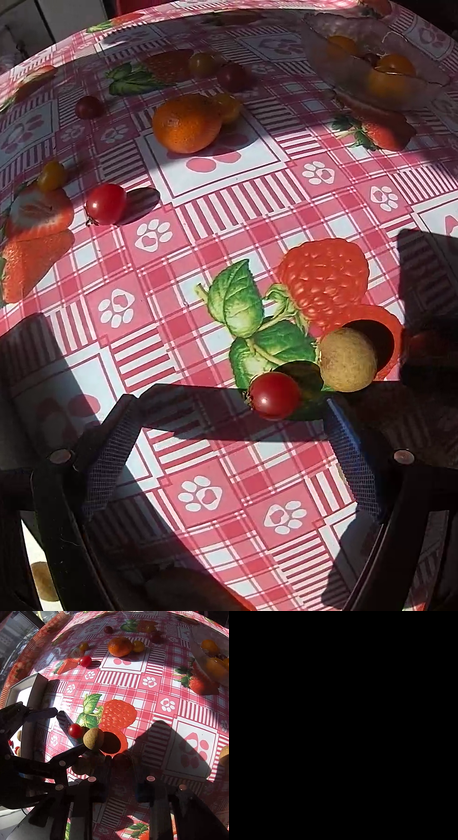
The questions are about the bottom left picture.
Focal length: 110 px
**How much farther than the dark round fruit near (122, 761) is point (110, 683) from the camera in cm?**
2.3

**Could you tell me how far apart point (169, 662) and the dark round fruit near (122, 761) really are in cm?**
16.1

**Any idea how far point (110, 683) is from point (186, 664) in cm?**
12.6

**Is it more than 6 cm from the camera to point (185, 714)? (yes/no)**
yes

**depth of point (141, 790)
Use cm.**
6.5

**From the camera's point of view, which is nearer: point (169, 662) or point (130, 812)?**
point (130, 812)

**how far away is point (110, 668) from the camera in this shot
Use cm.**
15.6

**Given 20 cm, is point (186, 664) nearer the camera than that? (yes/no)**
yes

